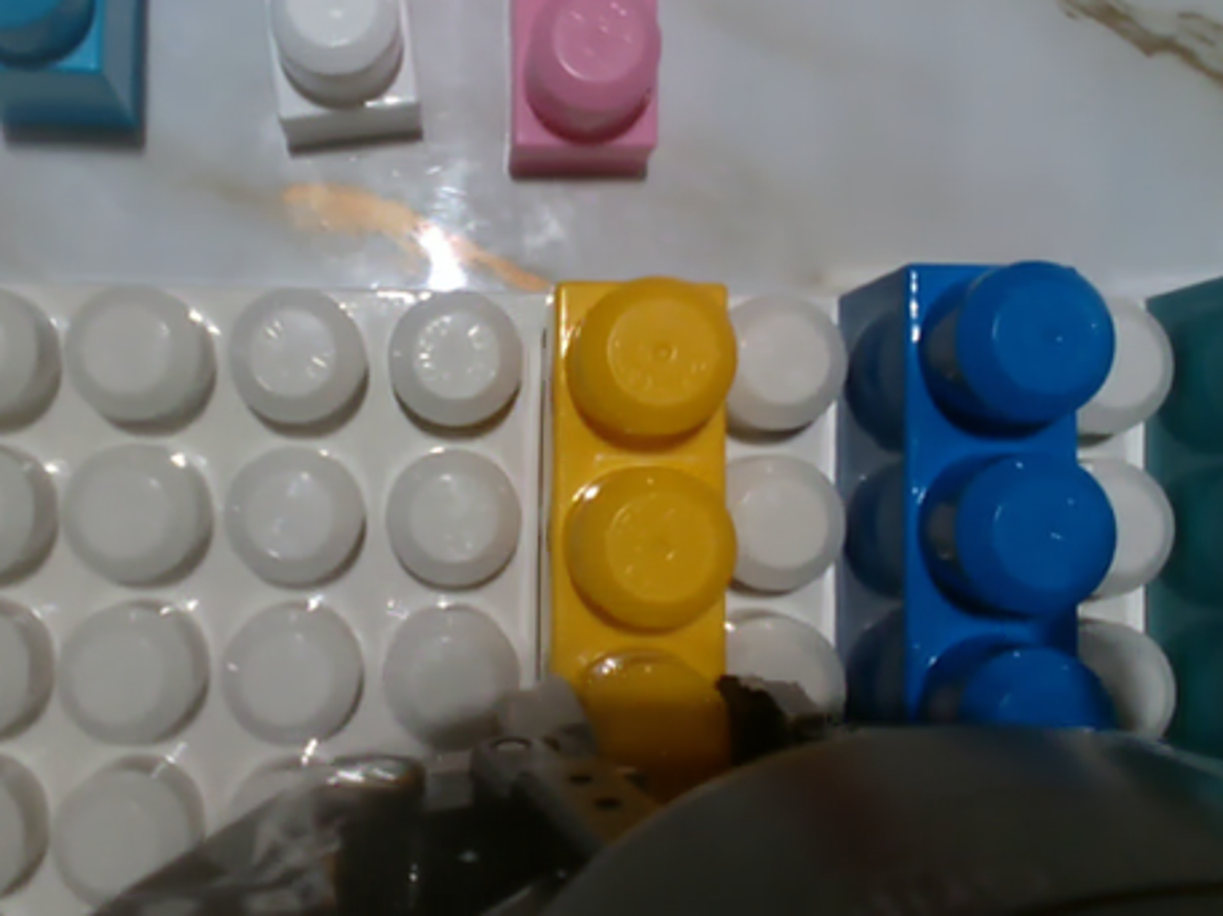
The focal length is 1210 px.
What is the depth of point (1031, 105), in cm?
28.1
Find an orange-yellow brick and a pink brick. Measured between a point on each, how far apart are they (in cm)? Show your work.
Orange-yellow brick: pixel (643, 370), depth ~ 19.2 cm
Pink brick: pixel (584, 76), depth ~ 24.3 cm
Gap in the image plane ~ 6.2 cm
Depth gap = 24.3 - 19.2 = 5.1 cm
Total distance = sqrt(gap in the image plane**2 + depth gap**2) = sqrt(6.2**2 + 5.1**2) = 8.0 cm
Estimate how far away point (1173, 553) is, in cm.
24.8
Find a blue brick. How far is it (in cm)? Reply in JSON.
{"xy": [983, 341], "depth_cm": 20.2}
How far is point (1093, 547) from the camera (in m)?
0.20
